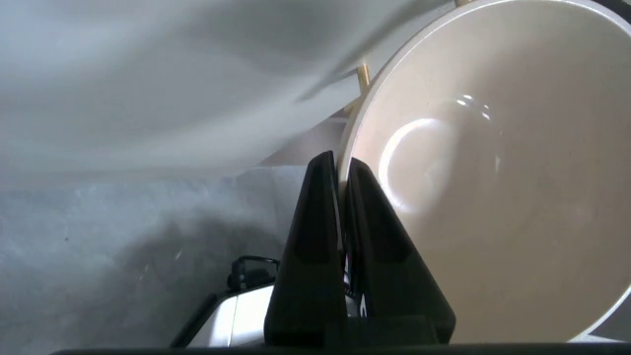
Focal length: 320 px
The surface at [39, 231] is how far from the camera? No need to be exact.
Around 57 cm
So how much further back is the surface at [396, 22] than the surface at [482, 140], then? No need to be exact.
Around 3 cm
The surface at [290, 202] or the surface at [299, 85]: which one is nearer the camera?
The surface at [299, 85]
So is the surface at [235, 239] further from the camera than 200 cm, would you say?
No
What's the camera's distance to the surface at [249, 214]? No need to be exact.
Around 78 cm
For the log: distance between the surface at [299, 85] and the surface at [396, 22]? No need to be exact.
Around 10 cm
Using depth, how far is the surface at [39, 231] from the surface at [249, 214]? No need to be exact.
Around 40 cm
